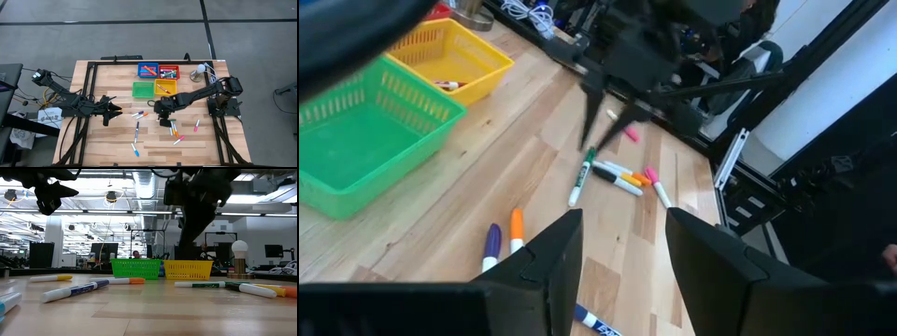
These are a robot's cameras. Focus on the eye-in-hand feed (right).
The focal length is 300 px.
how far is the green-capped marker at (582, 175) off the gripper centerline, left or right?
Left by 36 mm
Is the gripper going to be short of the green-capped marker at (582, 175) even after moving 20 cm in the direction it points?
Yes
